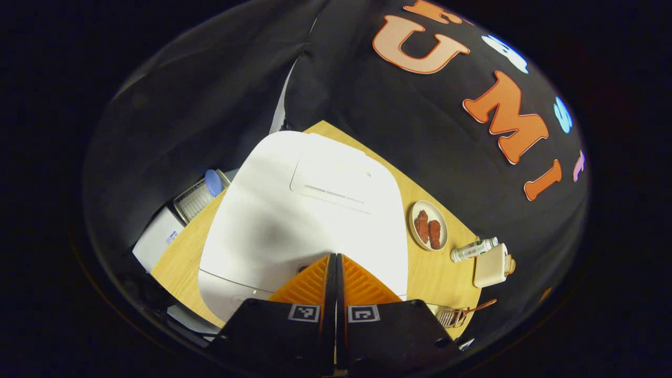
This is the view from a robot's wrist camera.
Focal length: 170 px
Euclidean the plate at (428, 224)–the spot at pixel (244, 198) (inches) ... 22.9
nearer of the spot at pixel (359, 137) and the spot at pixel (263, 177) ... spot at pixel (263, 177)
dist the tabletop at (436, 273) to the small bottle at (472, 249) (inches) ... 6.6
